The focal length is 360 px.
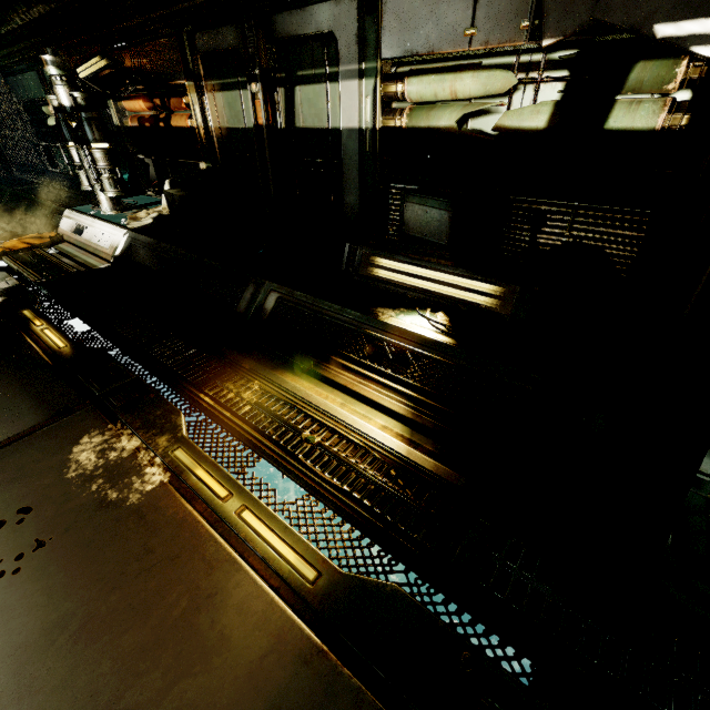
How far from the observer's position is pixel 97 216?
678 centimetres

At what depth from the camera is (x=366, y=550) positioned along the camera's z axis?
4.32m

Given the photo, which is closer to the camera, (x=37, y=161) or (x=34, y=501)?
(x=34, y=501)

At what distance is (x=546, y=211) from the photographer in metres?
3.75

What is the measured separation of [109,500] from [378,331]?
7.63 feet

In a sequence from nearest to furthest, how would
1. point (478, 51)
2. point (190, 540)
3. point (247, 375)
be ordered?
point (190, 540), point (247, 375), point (478, 51)

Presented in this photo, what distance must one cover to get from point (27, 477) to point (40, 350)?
6.32ft

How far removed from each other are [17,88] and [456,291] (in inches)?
610

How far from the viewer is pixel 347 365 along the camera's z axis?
10.8ft

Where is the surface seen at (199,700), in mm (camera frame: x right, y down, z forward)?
(-646, 1432, 1471)

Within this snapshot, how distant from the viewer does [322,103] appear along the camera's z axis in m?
4.69

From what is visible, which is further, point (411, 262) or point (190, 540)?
point (411, 262)

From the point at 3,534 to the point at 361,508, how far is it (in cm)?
209

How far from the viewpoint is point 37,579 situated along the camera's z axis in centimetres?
187

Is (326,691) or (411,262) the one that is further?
(411,262)

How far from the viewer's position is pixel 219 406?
9.55 feet

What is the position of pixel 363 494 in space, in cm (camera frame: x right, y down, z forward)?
(5, 88, 224)

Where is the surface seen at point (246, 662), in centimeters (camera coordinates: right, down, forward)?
(-48, 136, 157)

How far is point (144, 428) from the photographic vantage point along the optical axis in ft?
8.86

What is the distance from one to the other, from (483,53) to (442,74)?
0.42m

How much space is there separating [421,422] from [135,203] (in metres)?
8.12

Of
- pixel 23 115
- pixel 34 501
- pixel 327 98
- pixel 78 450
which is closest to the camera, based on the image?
pixel 34 501

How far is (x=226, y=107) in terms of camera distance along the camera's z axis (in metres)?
5.79
